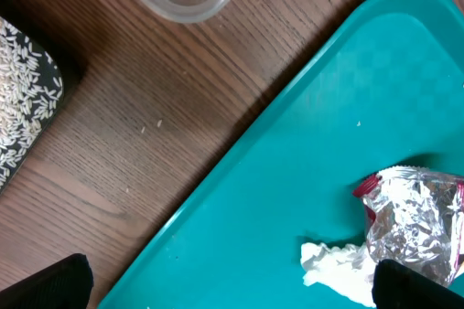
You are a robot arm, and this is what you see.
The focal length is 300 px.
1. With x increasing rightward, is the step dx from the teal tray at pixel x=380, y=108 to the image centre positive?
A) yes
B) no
B) no
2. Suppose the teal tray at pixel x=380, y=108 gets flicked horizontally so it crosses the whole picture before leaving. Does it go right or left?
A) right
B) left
B) left
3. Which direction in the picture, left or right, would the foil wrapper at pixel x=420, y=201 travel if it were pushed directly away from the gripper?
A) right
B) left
A) right
